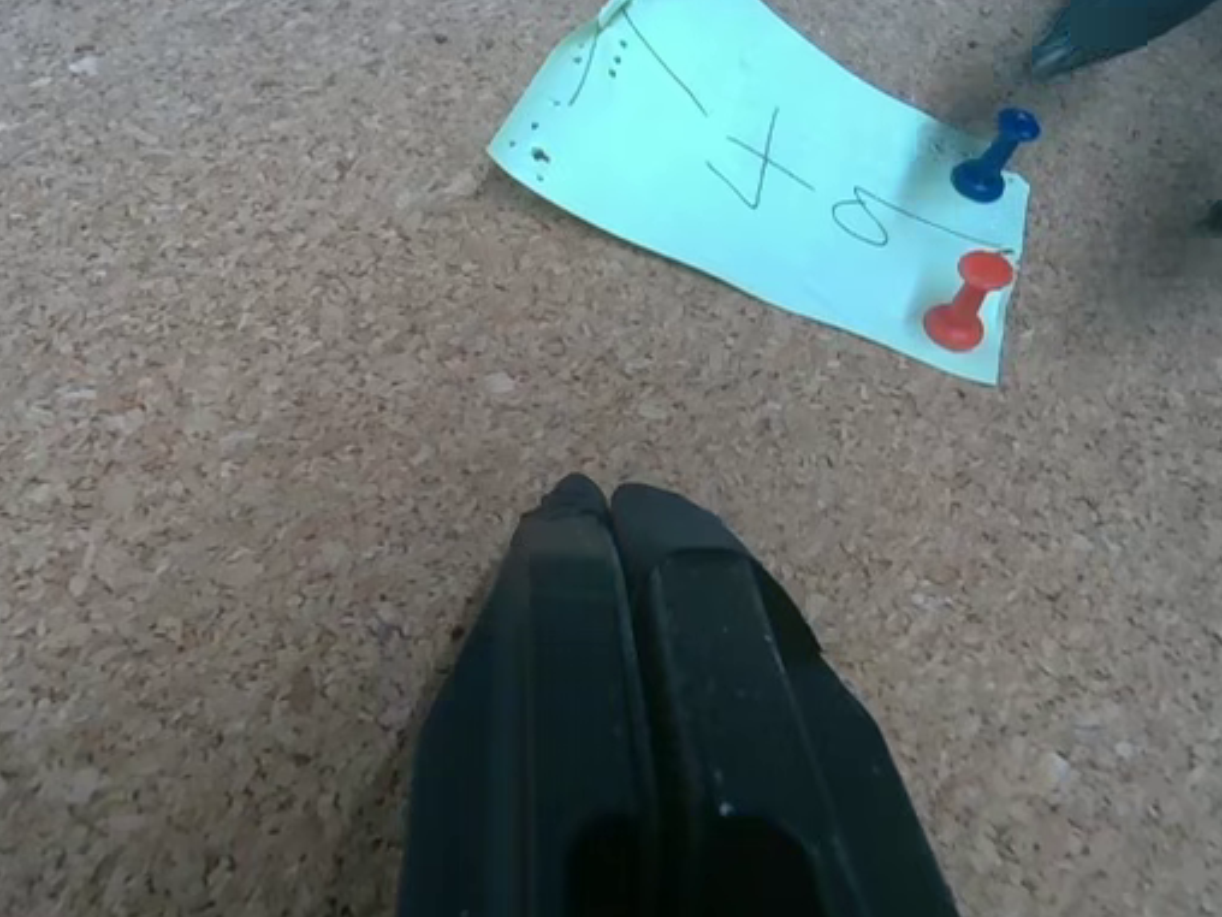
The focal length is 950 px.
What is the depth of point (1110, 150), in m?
0.159
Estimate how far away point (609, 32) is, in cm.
14.0
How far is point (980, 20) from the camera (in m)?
0.178
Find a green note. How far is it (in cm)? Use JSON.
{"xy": [763, 155], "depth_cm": 14.7}
